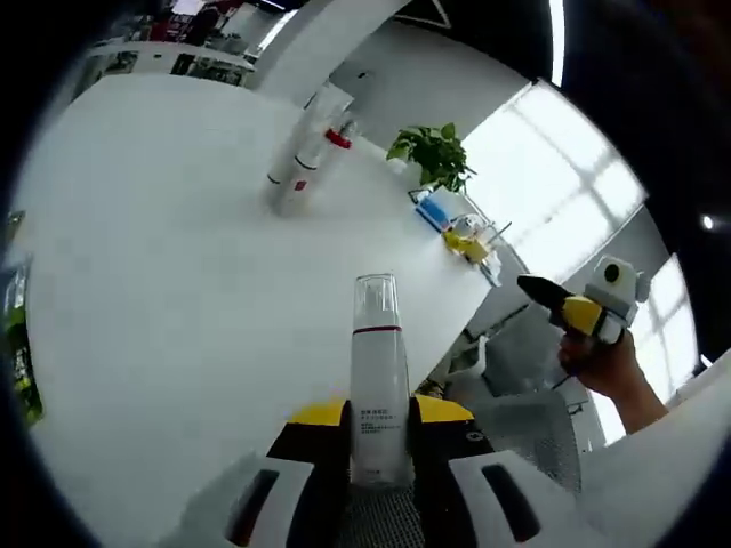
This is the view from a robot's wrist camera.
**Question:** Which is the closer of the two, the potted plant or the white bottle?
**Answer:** the white bottle

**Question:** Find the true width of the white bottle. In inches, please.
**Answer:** approximately 1.0 inches

